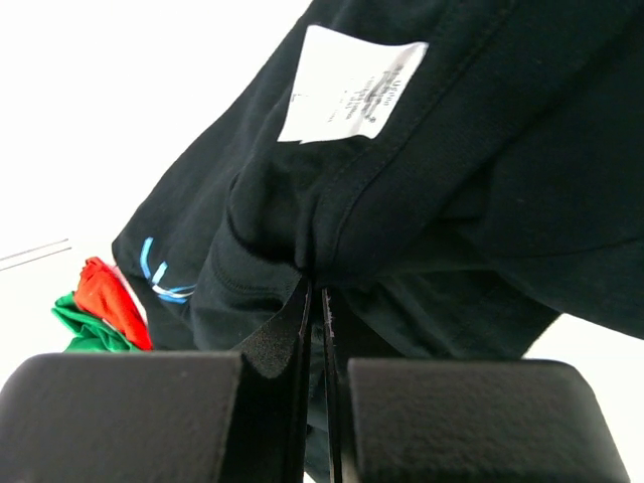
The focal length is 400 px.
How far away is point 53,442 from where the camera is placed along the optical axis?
0.097ft

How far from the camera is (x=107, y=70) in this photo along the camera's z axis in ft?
1.159

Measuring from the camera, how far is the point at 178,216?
17.8cm

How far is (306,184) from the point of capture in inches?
5.01

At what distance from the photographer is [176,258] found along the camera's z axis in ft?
0.579

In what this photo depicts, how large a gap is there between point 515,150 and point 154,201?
0.154 m

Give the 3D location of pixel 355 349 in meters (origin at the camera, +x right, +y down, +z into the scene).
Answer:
(0.007, 0.023, 0.084)

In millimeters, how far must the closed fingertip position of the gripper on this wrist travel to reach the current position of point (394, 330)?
34

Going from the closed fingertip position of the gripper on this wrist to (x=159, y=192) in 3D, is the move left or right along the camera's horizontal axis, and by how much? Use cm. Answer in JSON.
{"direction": "left", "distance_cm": 7.4}

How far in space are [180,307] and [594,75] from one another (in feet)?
0.593

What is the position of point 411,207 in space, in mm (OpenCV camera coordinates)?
(26, -10, 117)

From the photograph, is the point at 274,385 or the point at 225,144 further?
the point at 225,144

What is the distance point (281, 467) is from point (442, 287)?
9.4cm

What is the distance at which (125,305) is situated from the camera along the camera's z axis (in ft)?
1.923

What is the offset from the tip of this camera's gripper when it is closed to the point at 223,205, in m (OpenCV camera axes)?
(-0.036, -0.032, 0.004)

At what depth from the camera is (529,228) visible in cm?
11.5

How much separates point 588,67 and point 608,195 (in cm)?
3.4

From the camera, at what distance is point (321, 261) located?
12.6 centimetres

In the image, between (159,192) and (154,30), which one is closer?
(159,192)

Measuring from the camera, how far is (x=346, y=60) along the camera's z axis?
11.3 centimetres

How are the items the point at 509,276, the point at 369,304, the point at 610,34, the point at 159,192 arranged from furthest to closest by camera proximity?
1. the point at 159,192
2. the point at 369,304
3. the point at 509,276
4. the point at 610,34

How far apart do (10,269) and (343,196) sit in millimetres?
923

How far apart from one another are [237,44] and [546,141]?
16.7 centimetres

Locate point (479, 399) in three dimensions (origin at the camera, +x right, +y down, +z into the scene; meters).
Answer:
(0.013, 0.013, 0.032)

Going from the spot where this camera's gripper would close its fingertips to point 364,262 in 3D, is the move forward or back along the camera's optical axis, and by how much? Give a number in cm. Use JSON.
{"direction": "back", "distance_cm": 2.4}

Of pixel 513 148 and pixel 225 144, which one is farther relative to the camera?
pixel 225 144

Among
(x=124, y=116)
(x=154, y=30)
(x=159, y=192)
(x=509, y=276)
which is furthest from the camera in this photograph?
(x=124, y=116)
